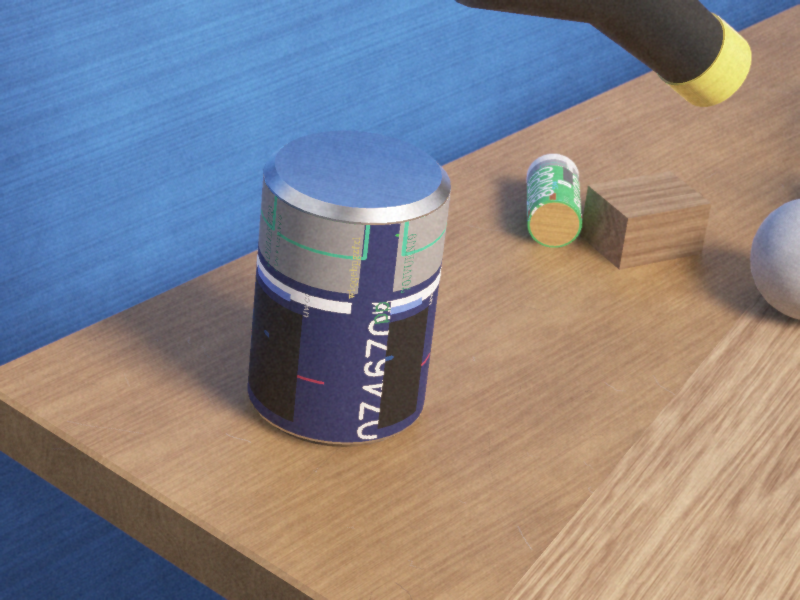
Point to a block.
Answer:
(645, 219)

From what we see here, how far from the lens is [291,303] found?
83.2 centimetres

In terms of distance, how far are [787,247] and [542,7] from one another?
0.998 ft

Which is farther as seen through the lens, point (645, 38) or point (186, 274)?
point (186, 274)

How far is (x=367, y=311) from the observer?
827 millimetres

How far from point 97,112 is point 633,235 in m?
0.271

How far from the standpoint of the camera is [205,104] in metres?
1.115

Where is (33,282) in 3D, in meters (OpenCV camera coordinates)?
(-0.184, -0.009, 1.067)

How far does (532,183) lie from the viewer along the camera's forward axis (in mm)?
1039

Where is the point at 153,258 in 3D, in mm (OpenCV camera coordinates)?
(-131, -22, 1133)

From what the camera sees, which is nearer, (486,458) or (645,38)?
(645,38)

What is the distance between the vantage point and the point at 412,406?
868mm

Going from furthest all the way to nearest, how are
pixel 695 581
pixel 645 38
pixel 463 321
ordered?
1. pixel 463 321
2. pixel 695 581
3. pixel 645 38

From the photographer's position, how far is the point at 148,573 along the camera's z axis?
124.7cm

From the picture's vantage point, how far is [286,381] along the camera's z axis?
0.850 metres

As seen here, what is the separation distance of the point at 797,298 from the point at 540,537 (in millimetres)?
208

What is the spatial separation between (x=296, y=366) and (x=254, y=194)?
13.68 inches

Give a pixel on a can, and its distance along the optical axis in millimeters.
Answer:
[346,286], 820 millimeters

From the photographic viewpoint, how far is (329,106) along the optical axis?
3.935ft
